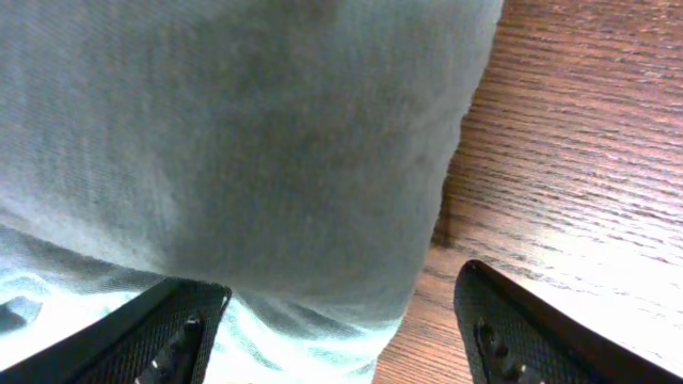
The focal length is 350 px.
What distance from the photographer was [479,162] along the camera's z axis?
95 millimetres

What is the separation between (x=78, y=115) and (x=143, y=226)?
28 millimetres

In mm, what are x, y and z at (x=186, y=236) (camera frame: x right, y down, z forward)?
(-36, 11, 81)

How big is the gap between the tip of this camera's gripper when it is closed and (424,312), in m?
0.04

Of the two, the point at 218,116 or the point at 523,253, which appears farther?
the point at 523,253

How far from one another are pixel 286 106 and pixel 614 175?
0.08m

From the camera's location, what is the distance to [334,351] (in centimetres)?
11.7

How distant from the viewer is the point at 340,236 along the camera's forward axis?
0.290 feet

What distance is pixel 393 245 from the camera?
9.5 centimetres

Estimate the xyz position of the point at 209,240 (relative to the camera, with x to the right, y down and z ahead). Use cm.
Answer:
(-3.1, 1.2, 8.2)

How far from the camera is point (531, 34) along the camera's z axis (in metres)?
0.08

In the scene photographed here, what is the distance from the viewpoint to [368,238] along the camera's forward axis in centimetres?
9.1

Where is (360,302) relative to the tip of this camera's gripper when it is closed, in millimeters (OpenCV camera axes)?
(6, -3, 5)

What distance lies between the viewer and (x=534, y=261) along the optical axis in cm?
10.0

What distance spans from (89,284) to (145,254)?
0.06 meters

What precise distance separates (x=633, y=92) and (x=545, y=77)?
1.9 centimetres

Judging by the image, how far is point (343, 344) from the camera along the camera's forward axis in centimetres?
11.5

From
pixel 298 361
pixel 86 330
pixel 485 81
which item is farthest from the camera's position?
pixel 298 361

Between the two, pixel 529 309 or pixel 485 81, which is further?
pixel 485 81

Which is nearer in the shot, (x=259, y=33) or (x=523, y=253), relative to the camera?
(x=259, y=33)

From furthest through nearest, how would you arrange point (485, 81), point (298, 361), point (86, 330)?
1. point (298, 361)
2. point (485, 81)
3. point (86, 330)

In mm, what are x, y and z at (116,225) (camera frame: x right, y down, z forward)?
(-53, 8, 82)

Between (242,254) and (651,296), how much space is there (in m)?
0.11

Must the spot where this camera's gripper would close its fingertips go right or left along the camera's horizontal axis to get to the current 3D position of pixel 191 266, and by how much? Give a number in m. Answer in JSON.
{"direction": "left", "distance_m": 0.036}

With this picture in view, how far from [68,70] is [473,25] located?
90 mm

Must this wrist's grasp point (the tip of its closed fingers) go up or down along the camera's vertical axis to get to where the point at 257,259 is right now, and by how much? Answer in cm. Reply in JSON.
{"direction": "up", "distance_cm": 1.8}

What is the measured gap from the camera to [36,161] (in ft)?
0.26
